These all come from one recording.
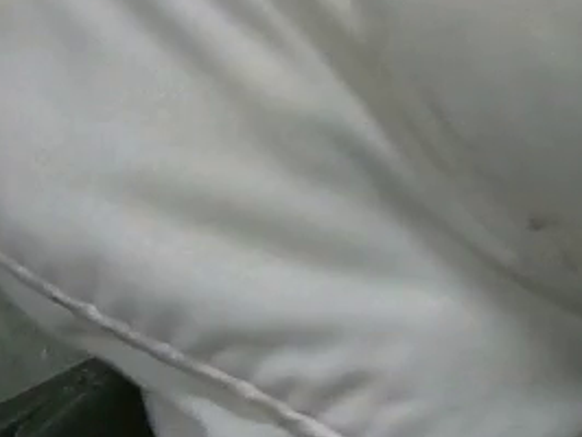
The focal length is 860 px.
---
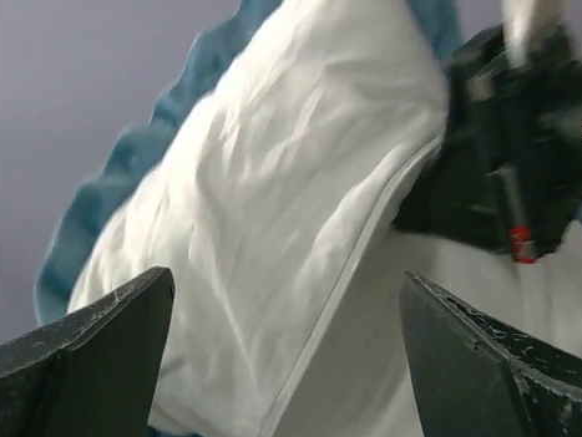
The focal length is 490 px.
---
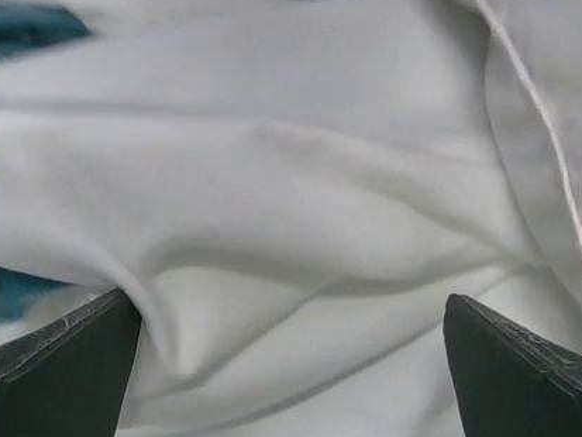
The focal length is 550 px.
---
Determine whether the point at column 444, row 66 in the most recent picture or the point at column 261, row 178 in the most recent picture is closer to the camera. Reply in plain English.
Closer: the point at column 261, row 178 in the most recent picture

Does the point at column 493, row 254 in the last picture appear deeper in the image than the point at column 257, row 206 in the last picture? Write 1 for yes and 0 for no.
1

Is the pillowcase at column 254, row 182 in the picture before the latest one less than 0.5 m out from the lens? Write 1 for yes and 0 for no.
1

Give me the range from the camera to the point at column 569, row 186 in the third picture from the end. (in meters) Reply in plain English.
Looks like 0.108 m.

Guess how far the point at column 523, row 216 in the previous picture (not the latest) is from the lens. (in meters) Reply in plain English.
That's 0.213 m.

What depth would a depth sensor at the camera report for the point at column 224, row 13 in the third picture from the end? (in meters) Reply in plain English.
0.121 m or so.

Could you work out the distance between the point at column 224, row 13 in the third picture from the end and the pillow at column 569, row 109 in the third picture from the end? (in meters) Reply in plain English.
0.049 m or so.

